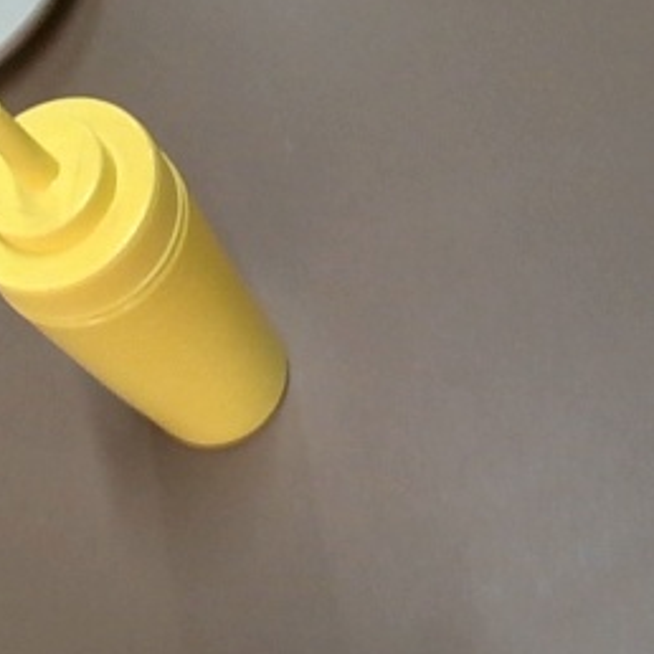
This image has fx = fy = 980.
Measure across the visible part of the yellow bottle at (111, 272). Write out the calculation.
Physical size ≈ 5.8 cm
Edge pixels: (45, 334), (189, 199)
Size in the image = sqrt((189 - 45)^2 + (334 - 199)^2) = 197 px
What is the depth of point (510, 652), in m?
0.349
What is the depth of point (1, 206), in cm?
26.5
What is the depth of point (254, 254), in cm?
43.2
